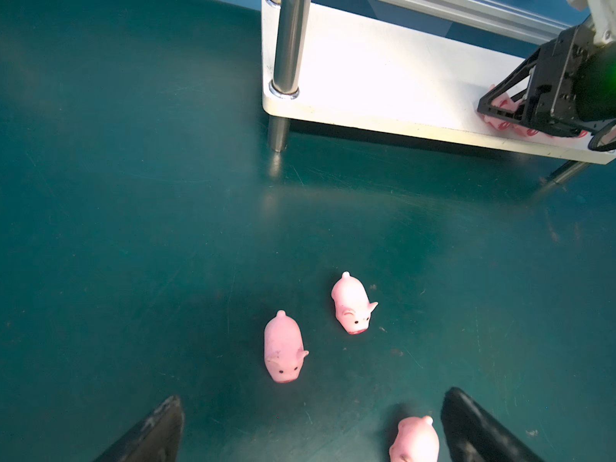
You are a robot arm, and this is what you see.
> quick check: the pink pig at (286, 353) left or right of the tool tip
Left
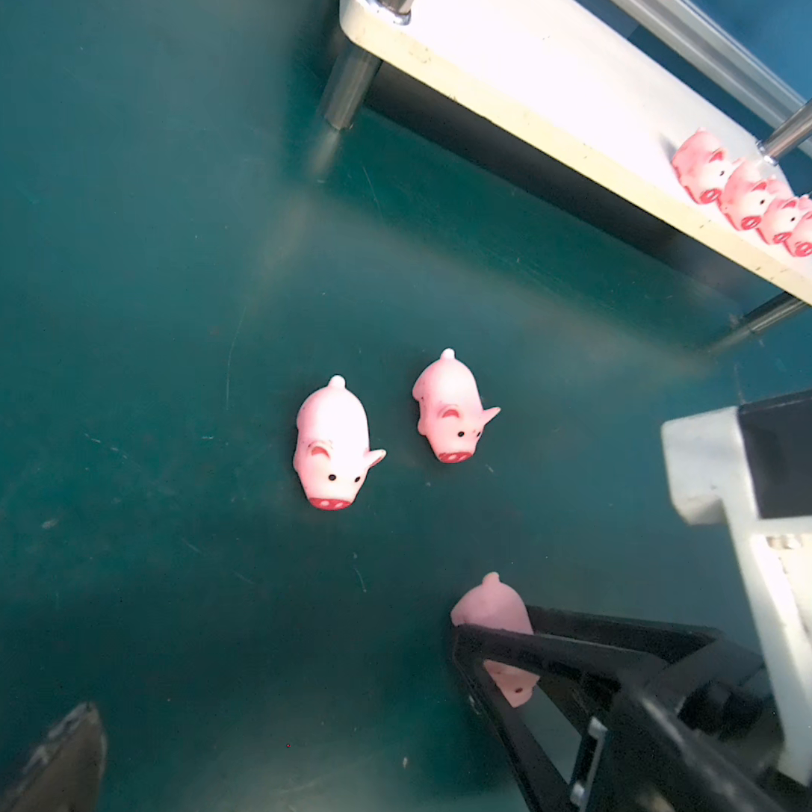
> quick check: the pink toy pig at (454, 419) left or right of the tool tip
Right
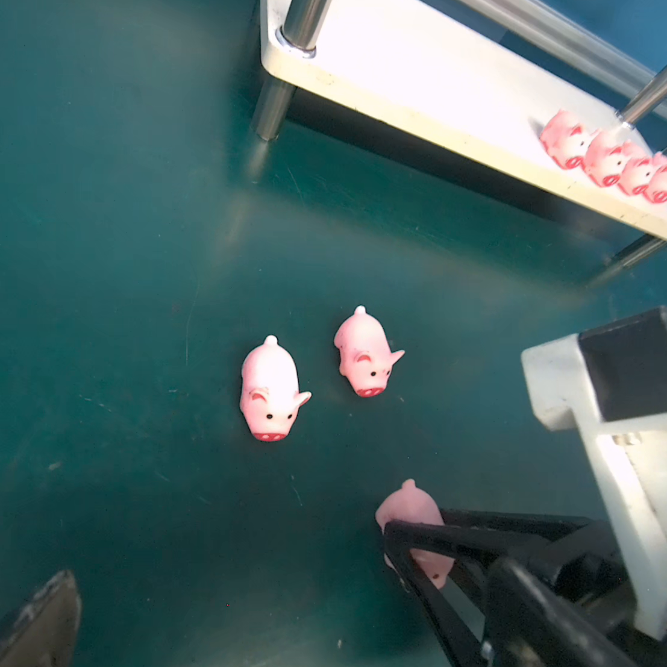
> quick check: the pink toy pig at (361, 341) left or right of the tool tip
Right
